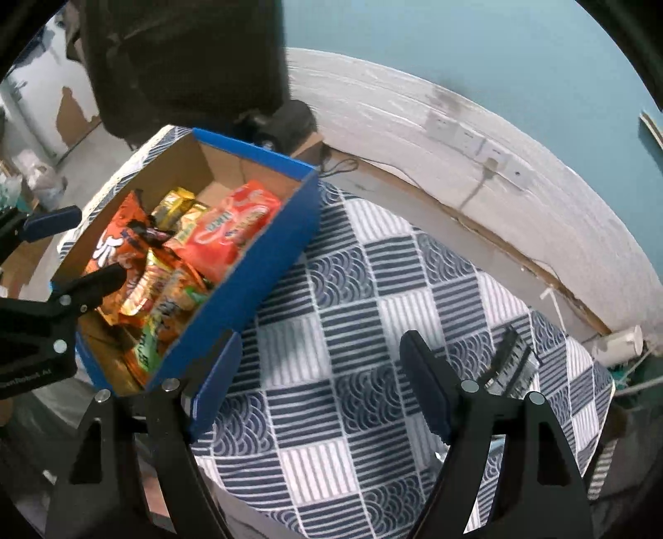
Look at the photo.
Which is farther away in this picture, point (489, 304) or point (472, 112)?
Point (472, 112).
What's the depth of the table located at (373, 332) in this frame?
25.9 centimetres.
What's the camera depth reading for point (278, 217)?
20.3 centimetres.
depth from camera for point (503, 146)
46.4 centimetres.
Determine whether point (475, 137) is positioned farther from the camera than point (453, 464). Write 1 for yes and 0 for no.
1
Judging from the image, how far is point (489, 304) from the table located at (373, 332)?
15.7 centimetres.
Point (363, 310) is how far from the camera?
26.6 centimetres.
